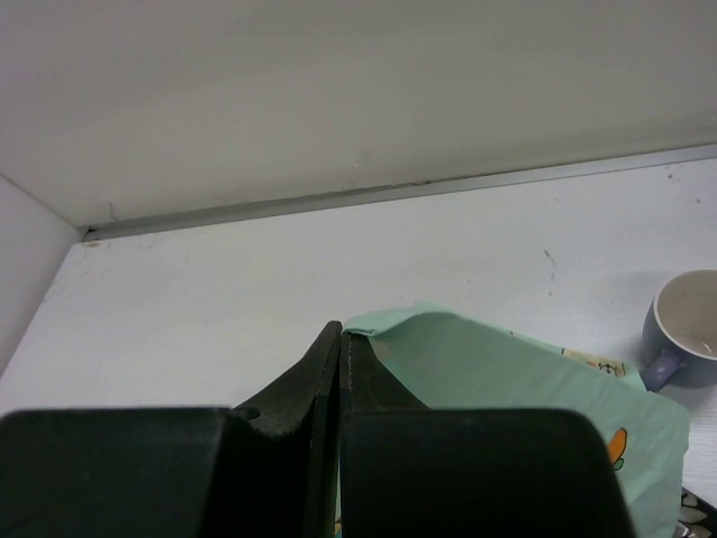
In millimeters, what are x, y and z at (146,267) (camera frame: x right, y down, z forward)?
(-358, -8, 735)

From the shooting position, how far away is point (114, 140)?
64.8 centimetres

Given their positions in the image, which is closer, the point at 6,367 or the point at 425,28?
the point at 425,28

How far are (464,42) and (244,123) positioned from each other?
0.988 ft

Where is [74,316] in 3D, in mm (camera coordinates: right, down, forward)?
(-473, 73, 724)

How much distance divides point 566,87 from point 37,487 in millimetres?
593

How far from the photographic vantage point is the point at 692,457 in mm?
376

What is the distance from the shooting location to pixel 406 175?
65.8 cm

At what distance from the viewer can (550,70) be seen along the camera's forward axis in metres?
0.49

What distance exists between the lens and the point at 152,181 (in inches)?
28.43

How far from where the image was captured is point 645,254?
48.5 cm

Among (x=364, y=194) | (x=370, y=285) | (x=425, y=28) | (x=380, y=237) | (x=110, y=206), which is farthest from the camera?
(x=110, y=206)

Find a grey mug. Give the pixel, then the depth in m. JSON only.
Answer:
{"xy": [685, 319], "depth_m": 0.394}

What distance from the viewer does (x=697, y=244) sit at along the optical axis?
47.4 centimetres

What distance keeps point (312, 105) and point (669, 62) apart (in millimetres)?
406

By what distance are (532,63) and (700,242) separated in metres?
0.27

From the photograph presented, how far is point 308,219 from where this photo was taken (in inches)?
26.69

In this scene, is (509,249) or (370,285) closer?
(509,249)
